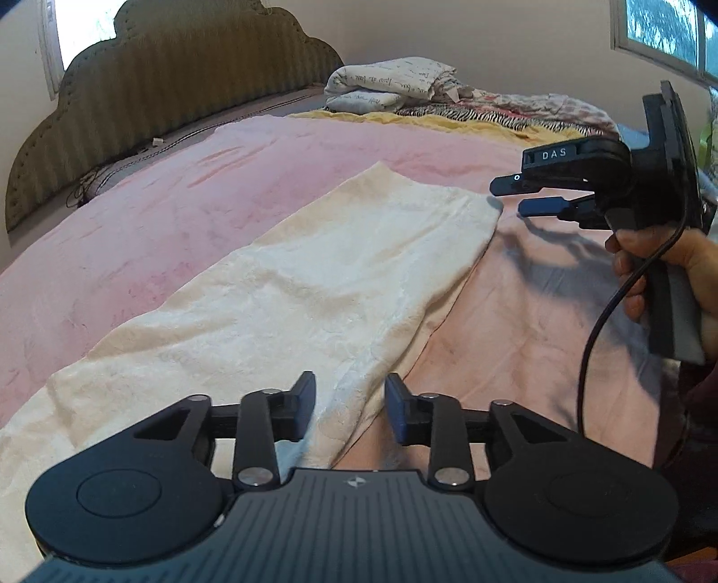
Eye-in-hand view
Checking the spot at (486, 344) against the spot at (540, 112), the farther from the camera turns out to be the spot at (540, 112).
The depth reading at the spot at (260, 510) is 5.1 centimeters.
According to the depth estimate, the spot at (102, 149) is 101.0 centimeters from the camera.
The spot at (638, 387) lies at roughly 16.2 centimeters from the camera.
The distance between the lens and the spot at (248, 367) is 19.8 centimeters.
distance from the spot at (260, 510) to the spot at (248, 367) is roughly 15.5 centimeters
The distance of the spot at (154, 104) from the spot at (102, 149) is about 31.6 centimeters.
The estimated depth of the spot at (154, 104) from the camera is 112.3 centimeters.
